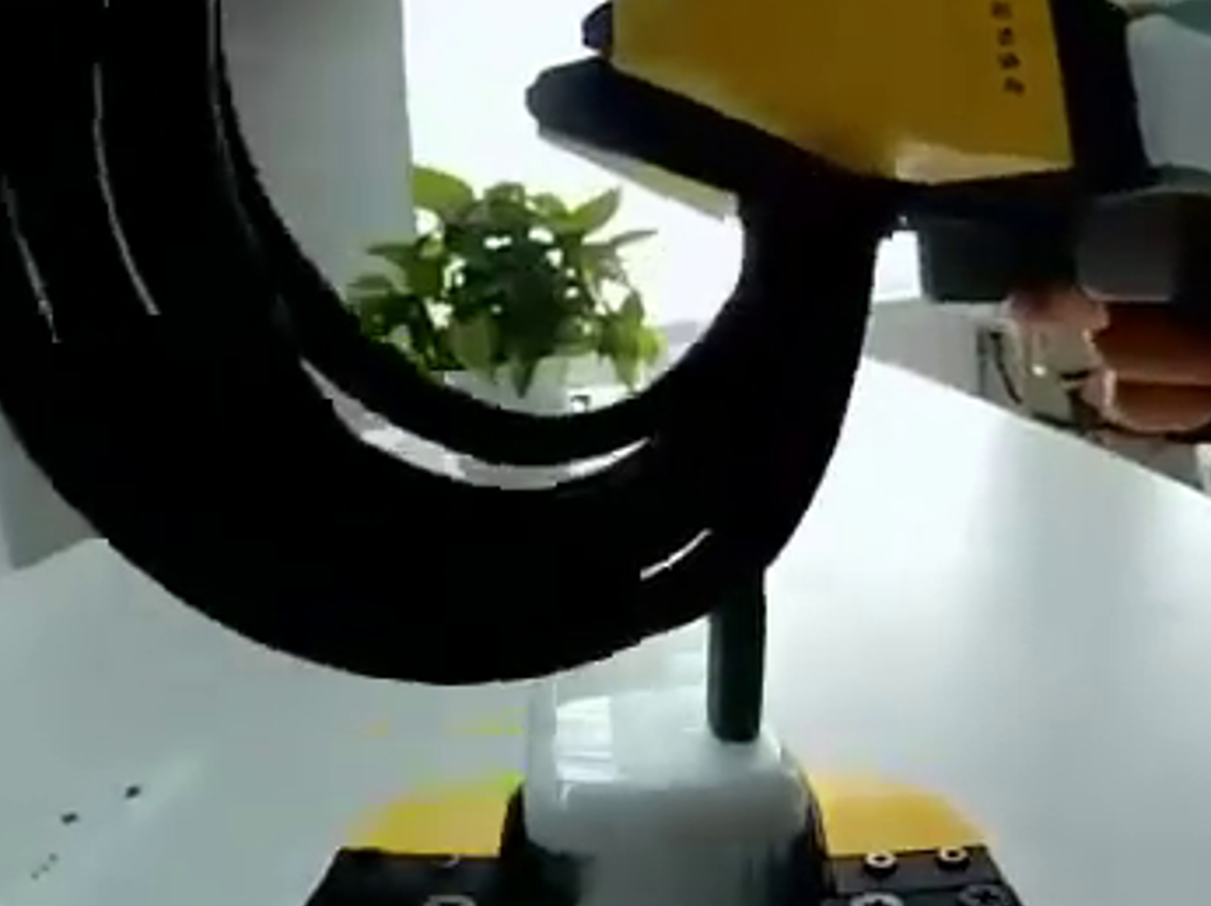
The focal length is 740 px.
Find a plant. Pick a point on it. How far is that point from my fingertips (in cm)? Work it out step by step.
Where the fingertips would meet: pixel (631, 728), depth ~ 12.4 cm
Plant: pixel (509, 285), depth ~ 75.2 cm
Forward = object depth - fingertip depth = 75.2 - 12.4 = 62.8 cm
Right of the fingertips ~ -14.0 cm
Down from the fingertips ~ -21.4 cm
Distance = sqrt(forward**2 + right**2 + down**2) = sqrt(62.8**2 + (-14.0)**2 + (-21.4)**2) = 67.8 cm
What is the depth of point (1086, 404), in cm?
188.5
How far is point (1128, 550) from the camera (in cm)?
36.2
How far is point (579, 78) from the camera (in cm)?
7.1
